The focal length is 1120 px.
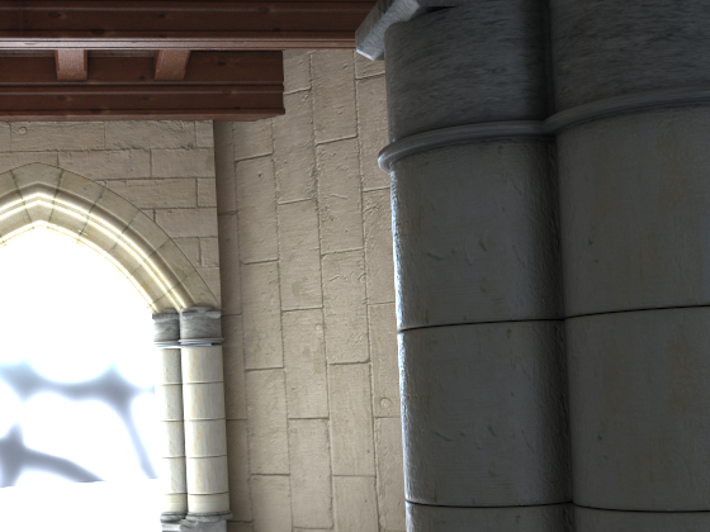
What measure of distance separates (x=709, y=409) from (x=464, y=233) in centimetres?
36

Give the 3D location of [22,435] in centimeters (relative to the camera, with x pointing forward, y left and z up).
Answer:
(842, 257, -130)

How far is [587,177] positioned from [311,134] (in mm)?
5708

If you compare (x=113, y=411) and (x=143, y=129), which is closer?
(x=143, y=129)

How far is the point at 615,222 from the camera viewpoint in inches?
53.0

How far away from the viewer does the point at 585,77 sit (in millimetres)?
1386

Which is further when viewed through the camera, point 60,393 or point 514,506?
point 60,393

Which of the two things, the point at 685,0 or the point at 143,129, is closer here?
the point at 685,0

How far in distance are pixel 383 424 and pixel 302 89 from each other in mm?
2132

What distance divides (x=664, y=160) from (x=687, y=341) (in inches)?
8.2

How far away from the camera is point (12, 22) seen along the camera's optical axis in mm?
5337

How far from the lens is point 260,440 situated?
7065 millimetres

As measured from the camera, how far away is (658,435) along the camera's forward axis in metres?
1.30

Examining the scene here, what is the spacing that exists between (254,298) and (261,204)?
595 millimetres

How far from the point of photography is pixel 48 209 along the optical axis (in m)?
7.00

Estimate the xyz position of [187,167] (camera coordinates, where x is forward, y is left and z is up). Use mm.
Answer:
(7084, 1056, 614)

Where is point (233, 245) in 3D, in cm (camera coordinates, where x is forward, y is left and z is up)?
(727, 78, 13)

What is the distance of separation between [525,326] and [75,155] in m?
5.88

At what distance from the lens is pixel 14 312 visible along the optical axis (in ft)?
27.9

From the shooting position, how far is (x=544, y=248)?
4.75ft

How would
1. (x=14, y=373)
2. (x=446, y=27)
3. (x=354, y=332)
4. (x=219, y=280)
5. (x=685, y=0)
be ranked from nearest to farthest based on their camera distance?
(x=685, y=0)
(x=446, y=27)
(x=354, y=332)
(x=219, y=280)
(x=14, y=373)

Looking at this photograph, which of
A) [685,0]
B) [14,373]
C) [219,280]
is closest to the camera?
[685,0]

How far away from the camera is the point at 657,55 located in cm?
134
